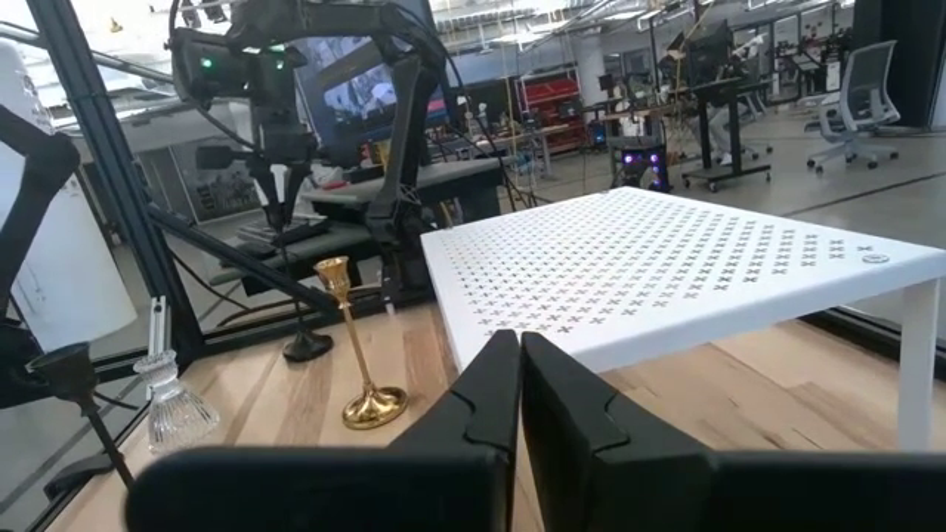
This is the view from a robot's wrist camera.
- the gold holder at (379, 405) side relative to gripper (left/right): Left.
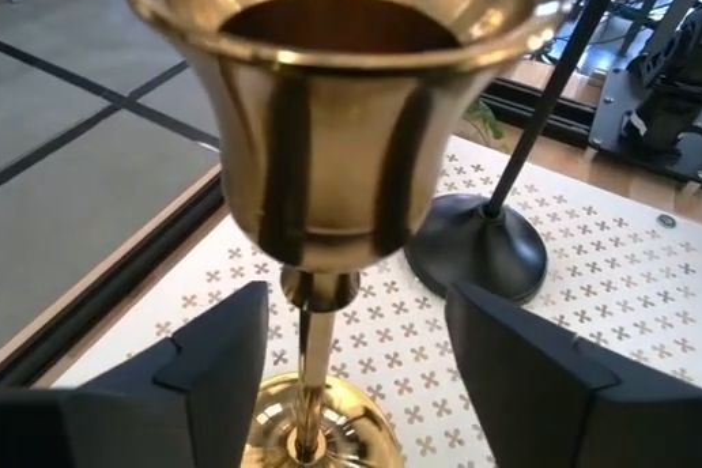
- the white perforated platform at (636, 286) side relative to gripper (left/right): Right.
